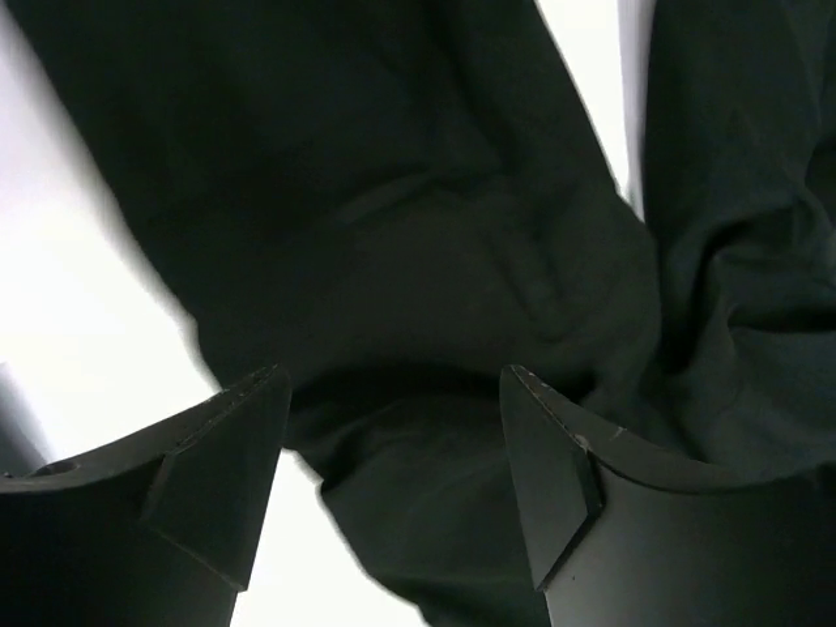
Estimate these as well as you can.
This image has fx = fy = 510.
What's the range from the camera to the cloth near (392, 237)? I need it in centimetres. Format: JSON
Answer:
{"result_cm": 23.1}
